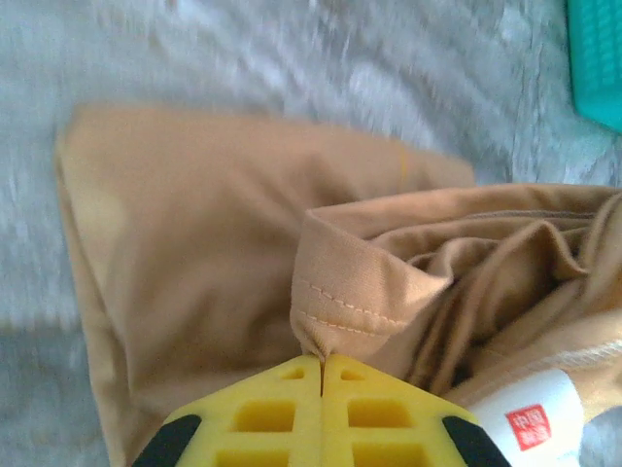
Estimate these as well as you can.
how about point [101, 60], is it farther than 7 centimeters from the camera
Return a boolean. true
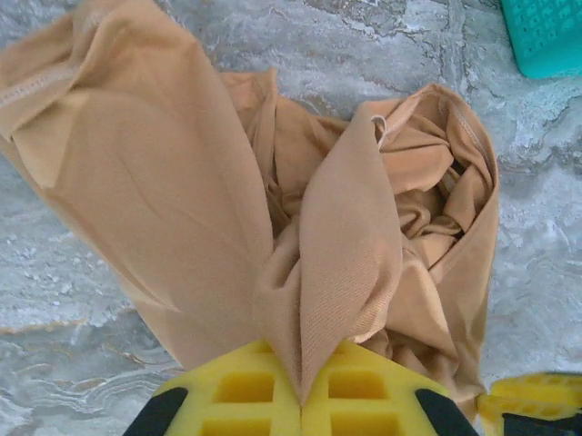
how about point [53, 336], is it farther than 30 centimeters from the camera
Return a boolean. false
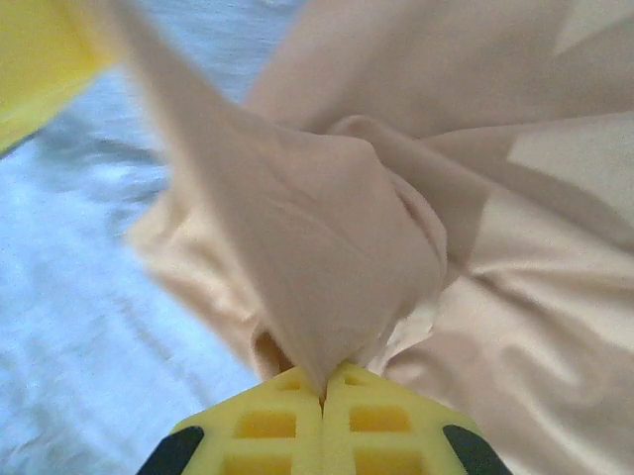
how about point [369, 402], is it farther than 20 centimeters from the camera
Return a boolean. false
